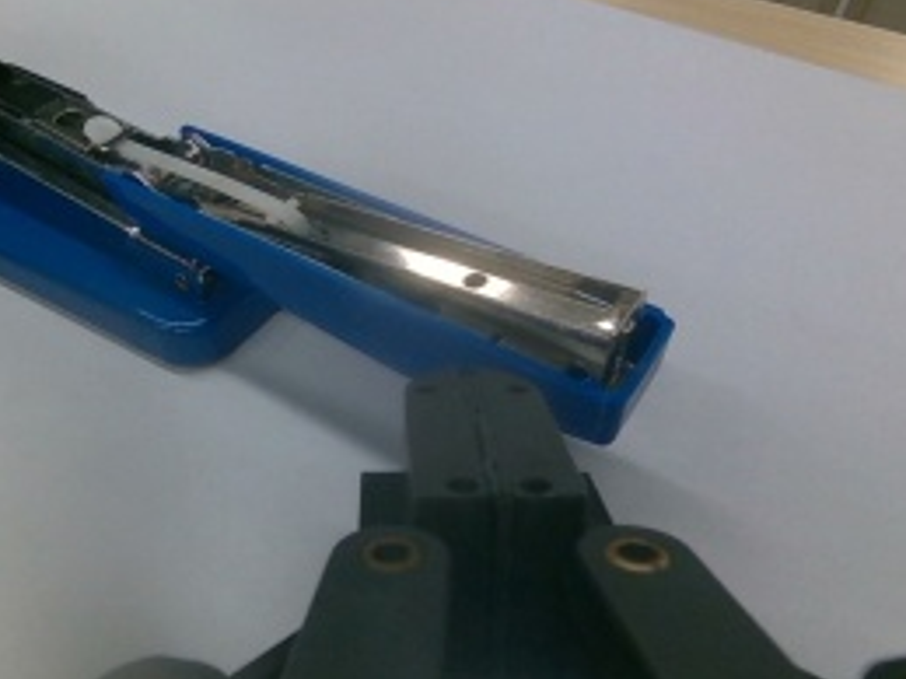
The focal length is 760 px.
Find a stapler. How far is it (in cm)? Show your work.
Pixel: (253, 257)
Opposite edges: (180, 370), (266, 155)
Size in the image = sqrt((266 - 180)^2 + (370 - 155)^2) = 232 px
Physical size: about 4.8 cm
Depth = focal length * physical size / size in the image = 760 * 4.8 / 232 = 15.7 cm
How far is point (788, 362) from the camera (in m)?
0.166
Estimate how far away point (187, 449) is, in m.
0.149
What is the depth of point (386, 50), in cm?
26.1
